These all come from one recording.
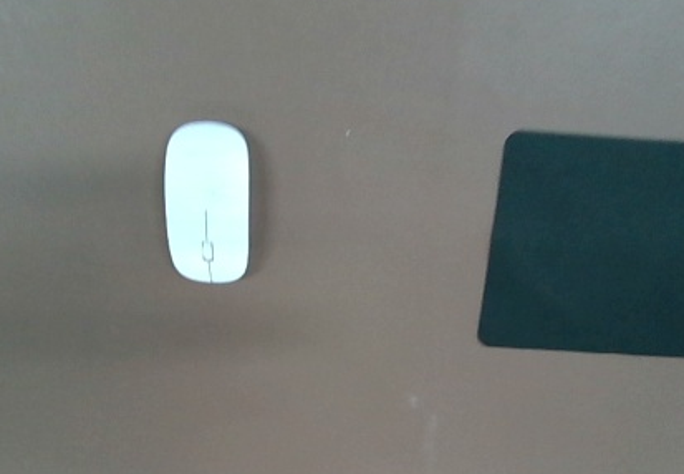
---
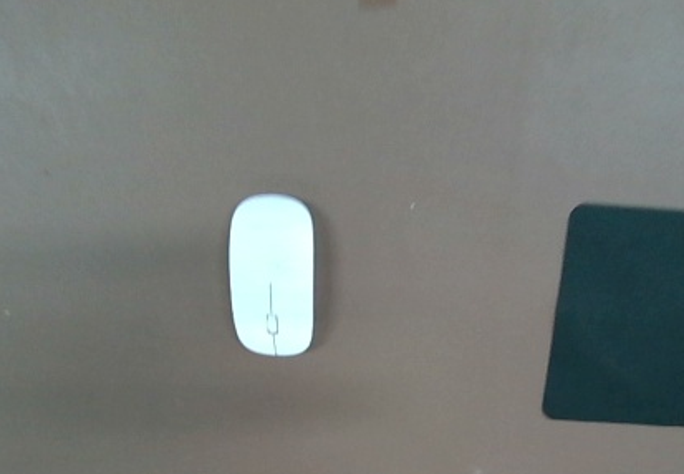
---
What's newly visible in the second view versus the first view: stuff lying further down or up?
up
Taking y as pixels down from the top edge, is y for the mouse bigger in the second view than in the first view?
yes
